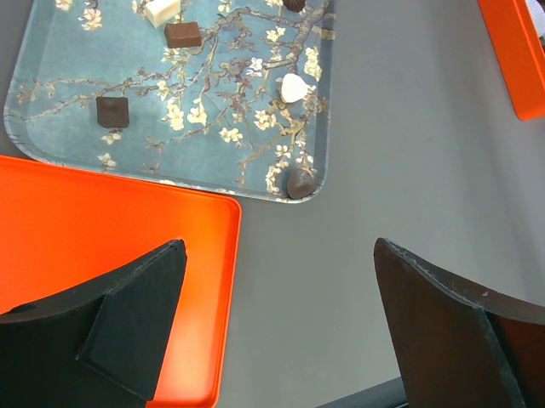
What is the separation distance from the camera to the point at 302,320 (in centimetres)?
35.3

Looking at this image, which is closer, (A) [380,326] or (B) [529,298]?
(A) [380,326]

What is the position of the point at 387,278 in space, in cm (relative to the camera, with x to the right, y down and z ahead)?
(4.4, 2.9, 13.1)

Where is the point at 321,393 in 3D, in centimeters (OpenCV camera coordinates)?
(4.7, 19.9, 34.7)

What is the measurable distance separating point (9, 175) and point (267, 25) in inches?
12.23

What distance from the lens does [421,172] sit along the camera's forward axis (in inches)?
17.33

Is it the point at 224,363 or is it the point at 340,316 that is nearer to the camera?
the point at 224,363

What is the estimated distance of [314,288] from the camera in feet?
1.190

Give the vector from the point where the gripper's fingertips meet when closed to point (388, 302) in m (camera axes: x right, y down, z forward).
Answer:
(0.043, 0.019, -0.020)

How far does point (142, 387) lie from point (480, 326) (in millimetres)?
98

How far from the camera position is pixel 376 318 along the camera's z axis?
38.2 cm

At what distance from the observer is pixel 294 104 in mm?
390

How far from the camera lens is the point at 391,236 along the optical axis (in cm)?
40.7

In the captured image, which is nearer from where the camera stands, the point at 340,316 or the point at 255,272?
the point at 255,272

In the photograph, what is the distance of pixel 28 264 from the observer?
27.8 cm

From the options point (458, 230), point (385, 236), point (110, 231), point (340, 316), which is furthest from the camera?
point (458, 230)

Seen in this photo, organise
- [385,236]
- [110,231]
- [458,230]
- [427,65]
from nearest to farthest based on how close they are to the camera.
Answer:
[110,231] < [385,236] < [458,230] < [427,65]

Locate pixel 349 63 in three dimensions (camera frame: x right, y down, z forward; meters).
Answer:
(0.095, -0.185, 0.434)

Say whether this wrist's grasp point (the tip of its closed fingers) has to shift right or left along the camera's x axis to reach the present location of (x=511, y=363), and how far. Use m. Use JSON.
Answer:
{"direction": "right", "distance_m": 0.042}

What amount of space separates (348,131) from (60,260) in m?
0.335

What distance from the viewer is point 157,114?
0.335m

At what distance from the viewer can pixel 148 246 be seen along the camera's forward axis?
313 millimetres

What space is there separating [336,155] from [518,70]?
361 millimetres

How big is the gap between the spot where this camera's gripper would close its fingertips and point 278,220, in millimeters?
214

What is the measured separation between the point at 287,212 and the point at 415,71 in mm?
291

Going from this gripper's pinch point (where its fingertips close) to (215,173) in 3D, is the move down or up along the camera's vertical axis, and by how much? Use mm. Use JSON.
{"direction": "up", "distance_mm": 51}

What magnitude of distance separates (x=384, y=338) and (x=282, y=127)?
27.0 cm
